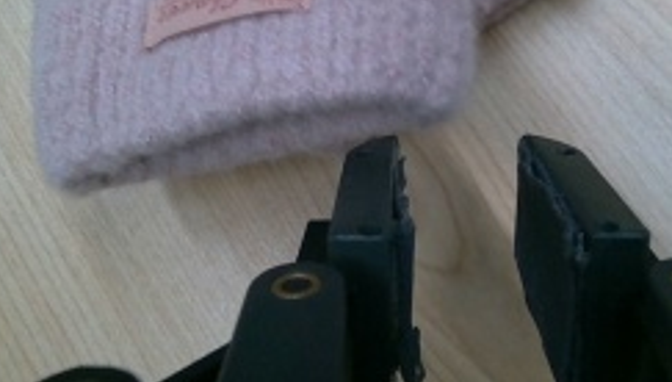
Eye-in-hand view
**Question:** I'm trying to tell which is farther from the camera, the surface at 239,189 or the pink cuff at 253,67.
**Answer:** surface at 239,189

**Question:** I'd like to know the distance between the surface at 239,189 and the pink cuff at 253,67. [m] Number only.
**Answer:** 0.039

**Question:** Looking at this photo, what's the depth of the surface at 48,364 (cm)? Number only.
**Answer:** 13.7

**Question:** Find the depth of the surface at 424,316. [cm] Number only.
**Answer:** 12.2

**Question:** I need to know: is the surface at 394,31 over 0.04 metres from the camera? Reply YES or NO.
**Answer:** YES

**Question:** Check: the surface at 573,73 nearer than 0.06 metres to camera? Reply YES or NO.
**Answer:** NO

